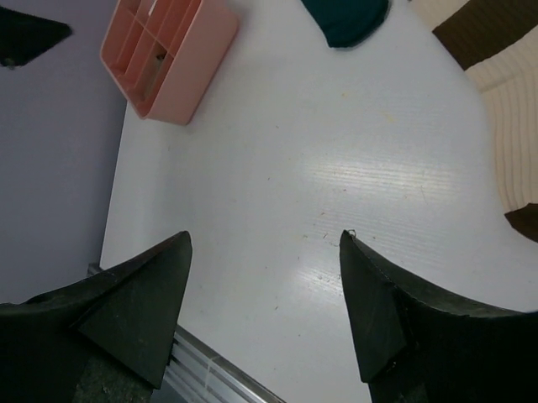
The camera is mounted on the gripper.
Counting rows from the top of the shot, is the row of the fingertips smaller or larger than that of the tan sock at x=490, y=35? Larger.
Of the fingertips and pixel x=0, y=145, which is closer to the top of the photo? Pixel x=0, y=145.
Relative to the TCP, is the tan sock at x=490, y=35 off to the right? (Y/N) Y.
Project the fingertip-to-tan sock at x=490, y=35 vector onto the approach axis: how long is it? About 23.5 cm.
